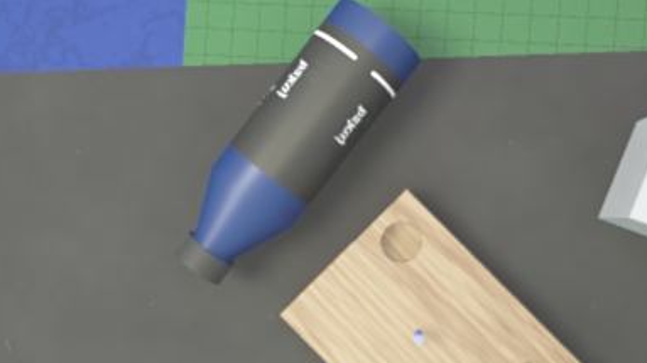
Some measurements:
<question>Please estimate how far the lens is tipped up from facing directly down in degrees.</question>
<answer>7</answer>
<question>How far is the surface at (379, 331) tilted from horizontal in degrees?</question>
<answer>0</answer>
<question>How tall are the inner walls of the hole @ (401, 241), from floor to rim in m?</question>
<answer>0.009</answer>
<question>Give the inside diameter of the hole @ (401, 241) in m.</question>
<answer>0.022</answer>
